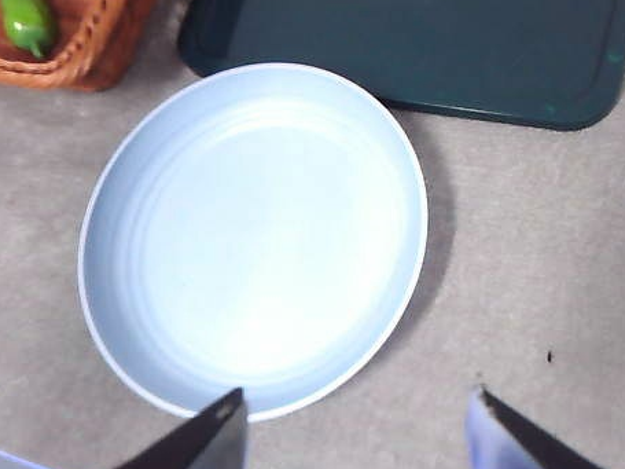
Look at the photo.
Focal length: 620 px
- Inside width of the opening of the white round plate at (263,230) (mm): 189
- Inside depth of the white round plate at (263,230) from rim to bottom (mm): 25
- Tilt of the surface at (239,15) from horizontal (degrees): 2
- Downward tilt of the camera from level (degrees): 63
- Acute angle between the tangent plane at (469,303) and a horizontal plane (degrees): 0
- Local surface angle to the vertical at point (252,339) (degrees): 89
